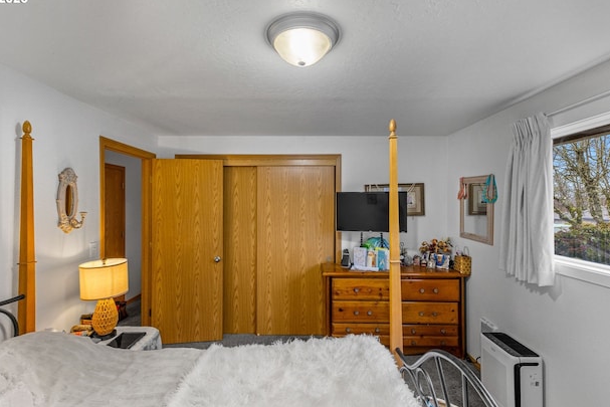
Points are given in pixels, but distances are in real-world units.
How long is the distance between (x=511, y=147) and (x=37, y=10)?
2.89 meters

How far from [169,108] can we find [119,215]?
2411 mm

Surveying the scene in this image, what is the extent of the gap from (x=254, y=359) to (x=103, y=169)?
2.12m

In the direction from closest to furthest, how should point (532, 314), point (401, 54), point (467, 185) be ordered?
point (401, 54) → point (532, 314) → point (467, 185)

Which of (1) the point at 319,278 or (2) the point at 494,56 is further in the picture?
(1) the point at 319,278

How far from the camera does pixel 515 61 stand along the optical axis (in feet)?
5.29

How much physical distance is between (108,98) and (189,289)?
1991mm

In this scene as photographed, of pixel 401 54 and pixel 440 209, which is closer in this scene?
pixel 401 54

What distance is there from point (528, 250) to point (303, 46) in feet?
6.52

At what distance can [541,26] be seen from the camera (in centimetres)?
128

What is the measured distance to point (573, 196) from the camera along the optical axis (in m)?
1.93

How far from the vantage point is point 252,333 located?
346 centimetres

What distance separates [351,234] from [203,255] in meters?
1.68

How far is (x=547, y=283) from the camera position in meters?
1.90

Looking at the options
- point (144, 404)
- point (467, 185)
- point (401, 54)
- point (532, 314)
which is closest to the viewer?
point (144, 404)

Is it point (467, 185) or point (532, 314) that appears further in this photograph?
point (467, 185)

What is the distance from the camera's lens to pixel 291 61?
4.69 feet

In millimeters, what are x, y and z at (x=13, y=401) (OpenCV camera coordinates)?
(-1096, 745, 1088)

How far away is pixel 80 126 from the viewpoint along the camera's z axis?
2.25 m

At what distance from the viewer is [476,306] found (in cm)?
282

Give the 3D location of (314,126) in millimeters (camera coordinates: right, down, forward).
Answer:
(92, -791, 2988)

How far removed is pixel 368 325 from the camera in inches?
116

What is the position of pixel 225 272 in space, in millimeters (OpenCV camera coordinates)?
(-951, 831, 3484)
